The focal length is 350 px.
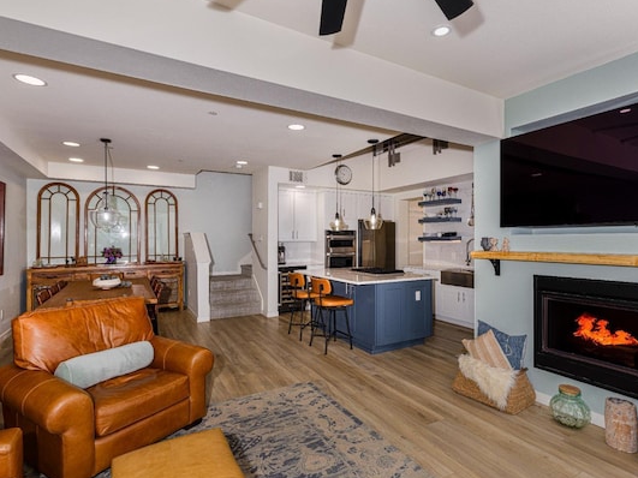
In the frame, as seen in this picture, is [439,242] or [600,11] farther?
[439,242]

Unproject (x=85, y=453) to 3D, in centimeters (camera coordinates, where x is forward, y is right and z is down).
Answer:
(199, -129, 119)

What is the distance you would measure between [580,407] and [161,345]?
3.28 meters

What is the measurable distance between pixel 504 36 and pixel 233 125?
2809 millimetres

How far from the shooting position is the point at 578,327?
288cm

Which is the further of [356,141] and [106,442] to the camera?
[356,141]

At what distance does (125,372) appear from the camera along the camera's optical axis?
261 centimetres

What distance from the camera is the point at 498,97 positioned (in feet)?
11.0

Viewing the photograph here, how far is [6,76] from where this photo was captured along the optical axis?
9.35 ft

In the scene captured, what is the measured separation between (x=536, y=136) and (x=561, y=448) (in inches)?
95.2

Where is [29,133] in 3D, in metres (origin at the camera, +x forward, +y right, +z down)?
(4.36, -3.50, -1.27)

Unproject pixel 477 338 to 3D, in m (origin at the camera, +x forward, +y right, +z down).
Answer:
(3.39, 1.55, 0.96)

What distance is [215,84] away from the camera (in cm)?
234

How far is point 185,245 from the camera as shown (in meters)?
7.36

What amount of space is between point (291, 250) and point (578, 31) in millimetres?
5878

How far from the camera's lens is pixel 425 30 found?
2.28 meters

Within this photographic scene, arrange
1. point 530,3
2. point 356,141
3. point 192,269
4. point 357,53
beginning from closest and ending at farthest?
point 530,3 → point 357,53 → point 356,141 → point 192,269

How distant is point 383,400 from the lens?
312 centimetres

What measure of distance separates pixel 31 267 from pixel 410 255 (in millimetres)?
6976

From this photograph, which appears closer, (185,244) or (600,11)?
(600,11)

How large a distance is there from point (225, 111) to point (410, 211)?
5009 mm

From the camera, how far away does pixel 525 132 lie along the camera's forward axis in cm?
327

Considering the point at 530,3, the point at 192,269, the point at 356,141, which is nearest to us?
the point at 530,3
